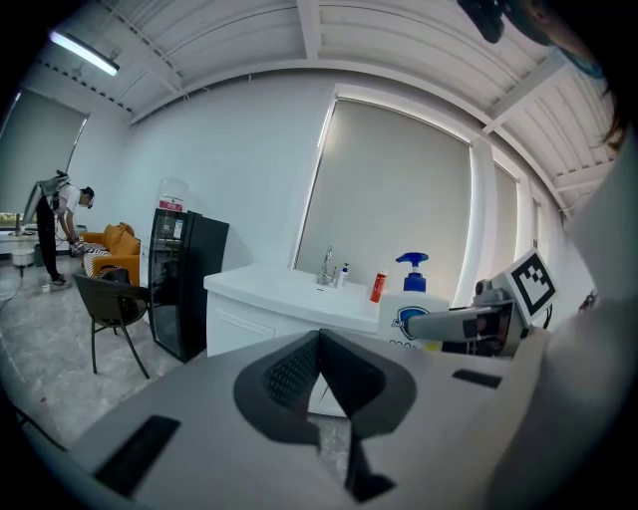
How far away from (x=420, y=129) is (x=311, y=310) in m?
1.920

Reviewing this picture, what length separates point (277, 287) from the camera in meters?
0.703

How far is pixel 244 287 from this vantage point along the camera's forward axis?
23.31 inches

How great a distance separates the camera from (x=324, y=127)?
3.411 feet

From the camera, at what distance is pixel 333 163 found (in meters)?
1.165

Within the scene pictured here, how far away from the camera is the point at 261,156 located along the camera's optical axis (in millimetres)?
1033

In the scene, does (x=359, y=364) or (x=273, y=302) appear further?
(x=273, y=302)

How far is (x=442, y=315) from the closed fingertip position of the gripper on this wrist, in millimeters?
122

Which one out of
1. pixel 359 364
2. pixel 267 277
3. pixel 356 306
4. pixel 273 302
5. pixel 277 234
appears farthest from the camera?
pixel 277 234

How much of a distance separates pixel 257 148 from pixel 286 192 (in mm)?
503

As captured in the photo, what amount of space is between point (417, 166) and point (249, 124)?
1.581 meters

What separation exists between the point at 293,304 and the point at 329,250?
0.449 meters

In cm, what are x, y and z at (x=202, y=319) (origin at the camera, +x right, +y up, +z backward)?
(-88.2, -48.0, -91.7)

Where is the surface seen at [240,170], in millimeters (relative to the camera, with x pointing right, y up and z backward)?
(-642, 691, -1044)

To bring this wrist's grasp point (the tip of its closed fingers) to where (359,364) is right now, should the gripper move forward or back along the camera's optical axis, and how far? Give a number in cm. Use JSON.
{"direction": "back", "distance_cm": 4.5}

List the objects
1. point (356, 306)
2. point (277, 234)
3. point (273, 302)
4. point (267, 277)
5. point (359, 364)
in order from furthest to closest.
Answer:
point (277, 234), point (267, 277), point (356, 306), point (273, 302), point (359, 364)

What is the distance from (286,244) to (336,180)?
672mm

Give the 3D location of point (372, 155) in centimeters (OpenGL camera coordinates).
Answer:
(46.1, 88.2, -114.3)

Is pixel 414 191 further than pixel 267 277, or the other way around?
pixel 414 191

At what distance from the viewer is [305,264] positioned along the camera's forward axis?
120.4 centimetres

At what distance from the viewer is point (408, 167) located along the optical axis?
3.701 ft

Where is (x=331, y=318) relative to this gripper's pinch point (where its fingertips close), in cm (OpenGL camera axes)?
(3.6, -18.5, -43.7)

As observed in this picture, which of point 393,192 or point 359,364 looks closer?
point 359,364

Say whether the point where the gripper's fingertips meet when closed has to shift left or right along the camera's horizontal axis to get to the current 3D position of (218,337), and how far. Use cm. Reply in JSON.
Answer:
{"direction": "left", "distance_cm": 49.4}

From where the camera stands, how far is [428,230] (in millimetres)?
1140

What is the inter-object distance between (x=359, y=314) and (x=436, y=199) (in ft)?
4.214

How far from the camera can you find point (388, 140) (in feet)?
3.701
